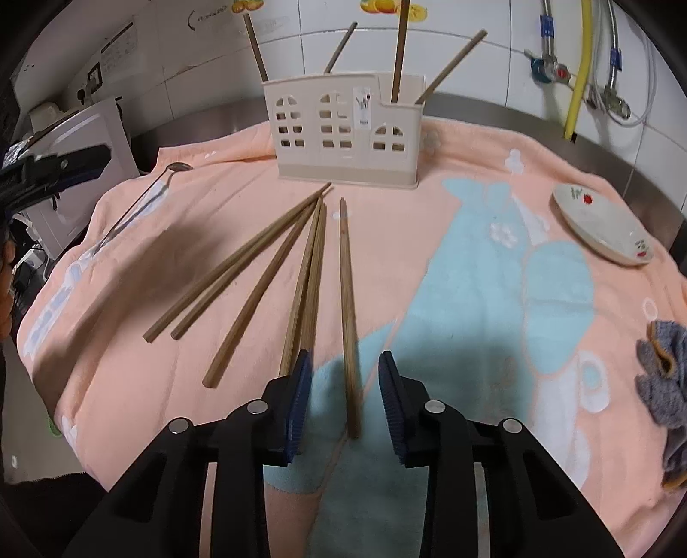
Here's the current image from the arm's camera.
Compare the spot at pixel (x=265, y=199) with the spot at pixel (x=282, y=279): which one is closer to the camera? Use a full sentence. The nearer to the camera, of the spot at pixel (x=265, y=199) and the spot at pixel (x=282, y=279), is the spot at pixel (x=282, y=279).
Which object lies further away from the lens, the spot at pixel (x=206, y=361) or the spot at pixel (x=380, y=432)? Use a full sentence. Between the spot at pixel (x=380, y=432) and the spot at pixel (x=206, y=361), the one that lies farther from the camera is the spot at pixel (x=206, y=361).
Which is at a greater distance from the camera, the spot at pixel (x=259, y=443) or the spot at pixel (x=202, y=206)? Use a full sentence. Between the spot at pixel (x=259, y=443) and the spot at pixel (x=202, y=206), the greater distance from the camera belongs to the spot at pixel (x=202, y=206).
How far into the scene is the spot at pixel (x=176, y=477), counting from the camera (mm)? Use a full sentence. Measured from the camera, the spot at pixel (x=176, y=477) is 44mm away.
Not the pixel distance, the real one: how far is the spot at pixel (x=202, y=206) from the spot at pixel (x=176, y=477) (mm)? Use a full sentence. Going straight from the spot at pixel (x=202, y=206) to the spot at pixel (x=176, y=477) covers 340mm.
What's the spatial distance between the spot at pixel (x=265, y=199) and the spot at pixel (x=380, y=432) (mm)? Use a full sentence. The direct distance between the spot at pixel (x=265, y=199) and the spot at pixel (x=380, y=432) works out to 280mm.
